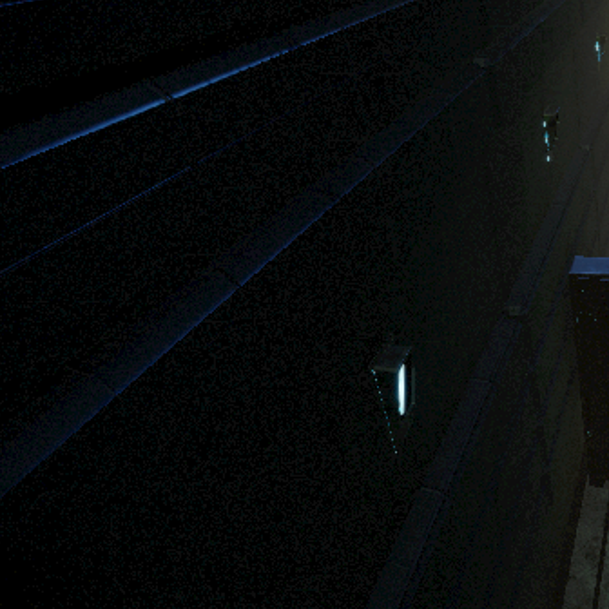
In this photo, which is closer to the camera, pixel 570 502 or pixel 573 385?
pixel 573 385

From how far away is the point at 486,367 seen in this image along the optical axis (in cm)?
653

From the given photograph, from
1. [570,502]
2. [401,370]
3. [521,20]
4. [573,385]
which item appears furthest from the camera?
[570,502]

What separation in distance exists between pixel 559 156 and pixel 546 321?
123 inches

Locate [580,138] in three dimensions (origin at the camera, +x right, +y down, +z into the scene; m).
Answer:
(5.73, -3.43, 11.11)

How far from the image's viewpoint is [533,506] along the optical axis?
7941mm

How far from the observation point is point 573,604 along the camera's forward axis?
1007 cm

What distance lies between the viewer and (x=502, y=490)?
6689mm

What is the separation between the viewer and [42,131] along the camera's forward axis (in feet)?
6.66

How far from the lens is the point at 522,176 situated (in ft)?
24.9

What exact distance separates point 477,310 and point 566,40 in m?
5.52

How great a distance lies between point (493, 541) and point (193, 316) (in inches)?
206

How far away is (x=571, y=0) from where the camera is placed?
8920 mm

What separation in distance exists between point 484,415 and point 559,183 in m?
5.41

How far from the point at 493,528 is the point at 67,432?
5.50 meters

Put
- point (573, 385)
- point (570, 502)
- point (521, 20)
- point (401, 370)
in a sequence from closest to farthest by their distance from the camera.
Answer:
point (401, 370) < point (521, 20) < point (573, 385) < point (570, 502)

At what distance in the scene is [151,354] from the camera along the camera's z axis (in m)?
2.48

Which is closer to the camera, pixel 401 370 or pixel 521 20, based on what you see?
pixel 401 370

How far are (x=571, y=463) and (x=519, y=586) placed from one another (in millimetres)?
4607

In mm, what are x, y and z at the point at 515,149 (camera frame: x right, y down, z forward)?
(2822, -2067, 7255)

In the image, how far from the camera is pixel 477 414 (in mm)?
6025

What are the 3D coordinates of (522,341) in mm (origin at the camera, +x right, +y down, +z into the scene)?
(2759, 439, 7144)
